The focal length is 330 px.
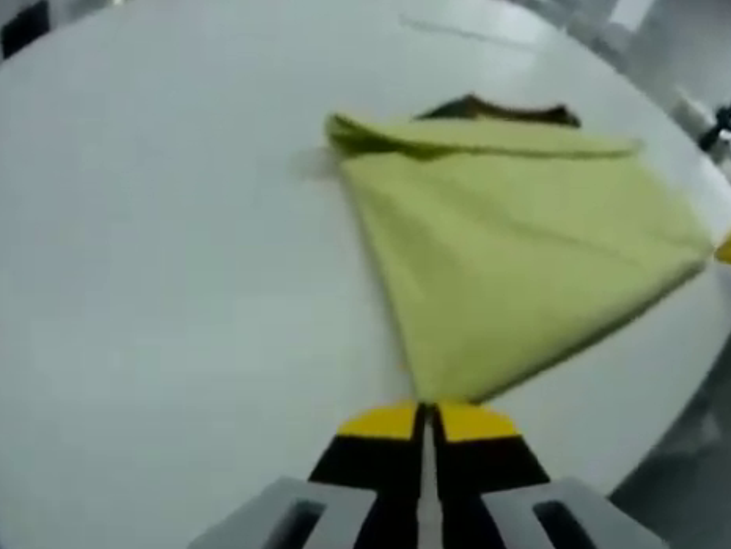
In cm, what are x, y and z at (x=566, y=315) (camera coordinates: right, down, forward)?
(10.1, 2.2, 14.7)

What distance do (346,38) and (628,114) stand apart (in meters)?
0.499

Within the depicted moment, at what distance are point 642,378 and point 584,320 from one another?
0.066 meters

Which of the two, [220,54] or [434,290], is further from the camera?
[220,54]

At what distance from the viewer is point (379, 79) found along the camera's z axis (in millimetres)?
283

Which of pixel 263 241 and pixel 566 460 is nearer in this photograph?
pixel 566 460

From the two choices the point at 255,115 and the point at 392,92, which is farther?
the point at 392,92

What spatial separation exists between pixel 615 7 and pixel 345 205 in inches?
180.72

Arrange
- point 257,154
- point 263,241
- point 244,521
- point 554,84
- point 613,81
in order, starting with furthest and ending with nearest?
point 613,81 > point 554,84 > point 257,154 > point 263,241 > point 244,521

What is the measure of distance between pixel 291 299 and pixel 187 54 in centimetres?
34.3

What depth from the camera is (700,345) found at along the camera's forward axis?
16.3cm

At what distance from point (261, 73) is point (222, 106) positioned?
6.6 cm

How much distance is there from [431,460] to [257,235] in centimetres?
13.5

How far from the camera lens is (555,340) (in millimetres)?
142

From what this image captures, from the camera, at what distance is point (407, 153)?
0.204m

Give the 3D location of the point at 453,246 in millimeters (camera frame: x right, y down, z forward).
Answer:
(44, -14, 163)

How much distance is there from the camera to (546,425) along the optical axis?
131 millimetres

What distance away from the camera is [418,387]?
5.18 inches

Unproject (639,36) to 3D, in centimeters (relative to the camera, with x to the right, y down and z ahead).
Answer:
(353.8, -328.2, 249.8)

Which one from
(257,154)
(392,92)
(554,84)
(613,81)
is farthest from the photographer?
(613,81)

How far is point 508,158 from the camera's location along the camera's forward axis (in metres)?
0.225

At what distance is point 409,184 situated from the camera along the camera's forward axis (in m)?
0.189

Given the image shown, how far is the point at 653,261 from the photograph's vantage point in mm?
187
